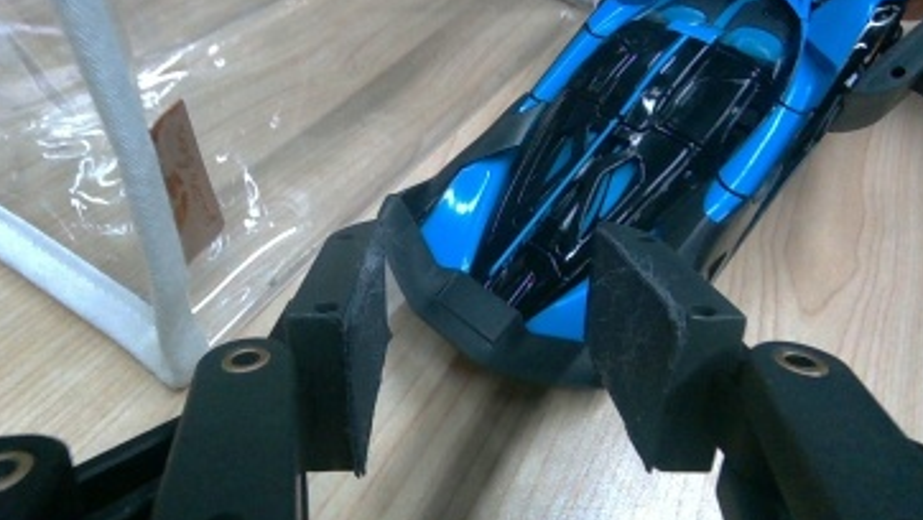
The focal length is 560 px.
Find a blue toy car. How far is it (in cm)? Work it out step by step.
Position in the image: (654, 141)
Edges: (565, 54), (742, 233)
Size in pixels = √((742 − 565)² + (233 − 54)²) = 252 px
Real size ≈ 6.1 cm
Depth = focal length × real size ÷ size in pixels = 560 × 6.1 ÷ 252 = 13.6 cm
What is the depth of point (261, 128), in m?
0.185
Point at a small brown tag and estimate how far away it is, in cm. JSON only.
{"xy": [197, 207], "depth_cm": 11.8}
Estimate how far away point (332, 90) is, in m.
0.203
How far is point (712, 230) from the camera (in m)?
0.121
